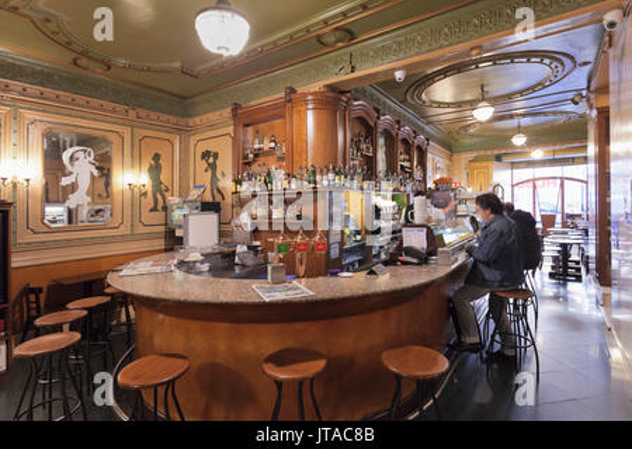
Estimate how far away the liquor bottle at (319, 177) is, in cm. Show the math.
Edge pixels: (319, 166), (319, 187)
Real size ≈ 29.5 cm
Apparent size = 187 - 166 = 21 px
Focal length ≈ 320 px
Depth = focal length · real size / apparent size = 320 · 29.5 / 21 = 449.5 cm
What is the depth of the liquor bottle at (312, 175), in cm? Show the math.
Edge pixels: (312, 163), (313, 187)
Real size ≈ 33.6 cm
Apparent size = √((313 - 312)² + (187 - 163)²) = 24 px
Depth = focal length · real size / apparent size = 320 · 33.6 / 24 = 448.0 cm
